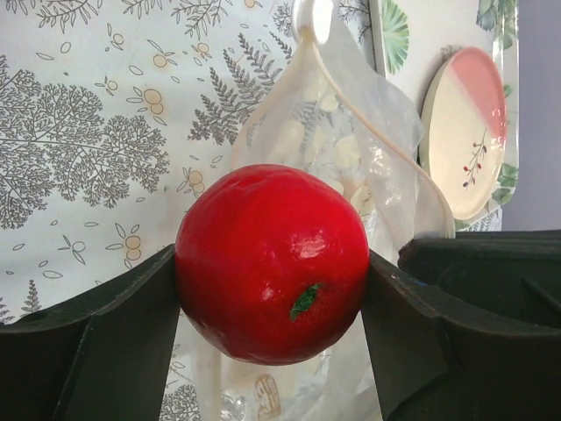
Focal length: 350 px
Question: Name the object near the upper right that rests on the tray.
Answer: It is a cream and pink dish.

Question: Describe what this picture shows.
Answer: A dark gripper holds a shiny round red object with a small green mark over a translucent plastic bag on a printed table covering, with a dish on a leaf-decorated tray nearby.

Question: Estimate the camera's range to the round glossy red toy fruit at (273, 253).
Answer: 4.1 in.

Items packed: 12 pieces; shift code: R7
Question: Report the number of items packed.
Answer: 12 pieces

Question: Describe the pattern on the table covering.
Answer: It has dark line-drawn leaves and sprigs with small tan berry-like circles on a white background.

